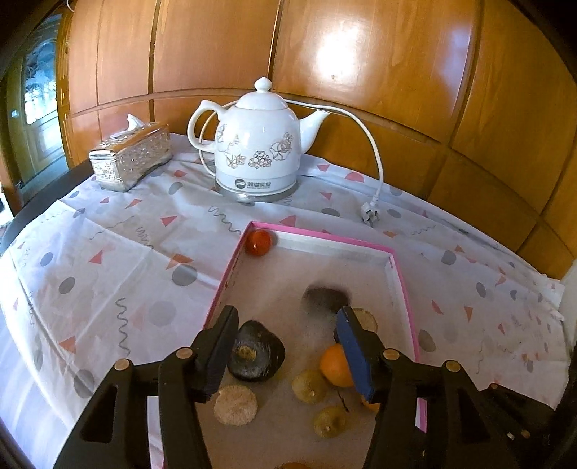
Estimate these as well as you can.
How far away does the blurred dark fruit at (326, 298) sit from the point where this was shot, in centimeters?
I'd say 22.8 centimeters.
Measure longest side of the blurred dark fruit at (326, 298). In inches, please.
It comes to about 2.0 inches.
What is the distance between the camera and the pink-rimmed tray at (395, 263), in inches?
Depth: 9.6 inches.
